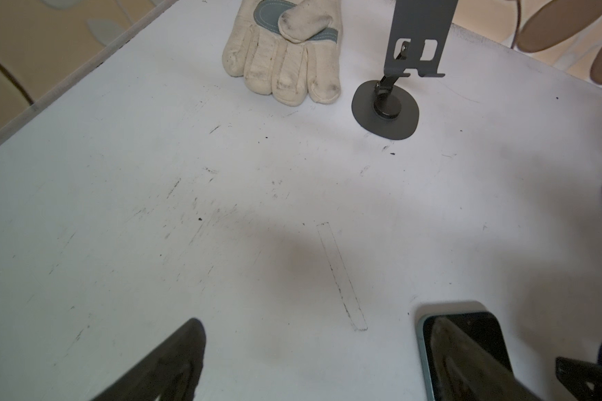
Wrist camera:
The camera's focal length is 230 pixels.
For the fingertips to be even with the black stand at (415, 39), the arm must advance 188 mm.
In the wrist camera image, the vertical offset of the black stand from the gripper's pointing line is 117 mm up.
